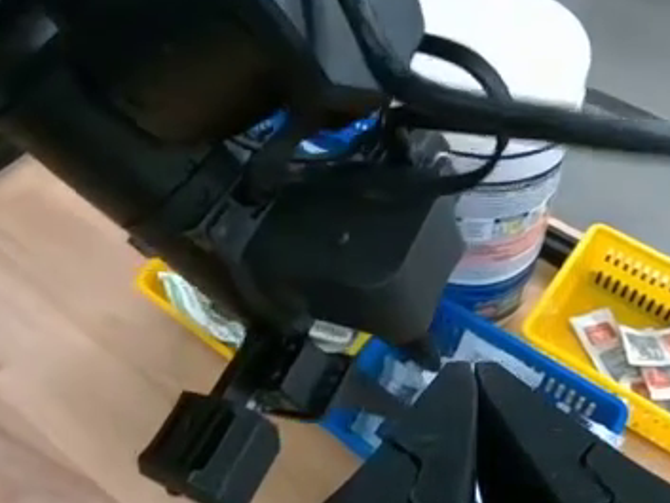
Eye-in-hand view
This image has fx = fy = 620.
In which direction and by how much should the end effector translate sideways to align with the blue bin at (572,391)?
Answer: right: 8.0 cm
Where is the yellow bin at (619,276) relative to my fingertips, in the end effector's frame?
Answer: right: 13.3 cm; down: 10.0 cm; forward: 32.7 cm
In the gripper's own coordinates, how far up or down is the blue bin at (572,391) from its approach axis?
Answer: down: 14.0 cm
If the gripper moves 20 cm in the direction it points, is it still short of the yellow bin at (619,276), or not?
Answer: yes
